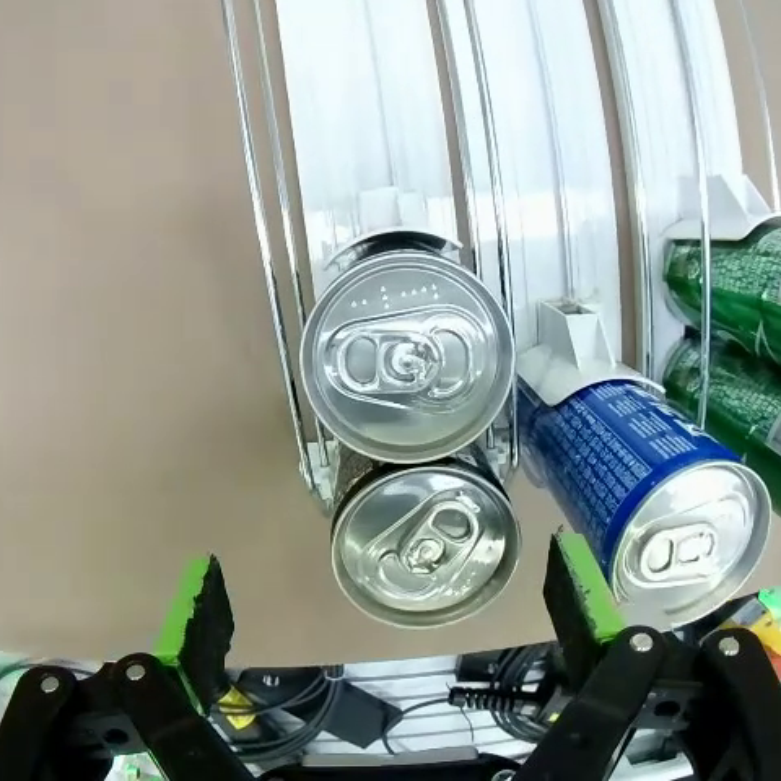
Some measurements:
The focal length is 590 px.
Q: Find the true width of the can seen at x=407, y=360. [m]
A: 0.050
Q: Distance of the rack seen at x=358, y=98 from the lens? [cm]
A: 22.5
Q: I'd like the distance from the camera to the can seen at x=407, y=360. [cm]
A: 13.9
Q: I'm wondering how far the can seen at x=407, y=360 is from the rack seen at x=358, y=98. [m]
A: 0.150
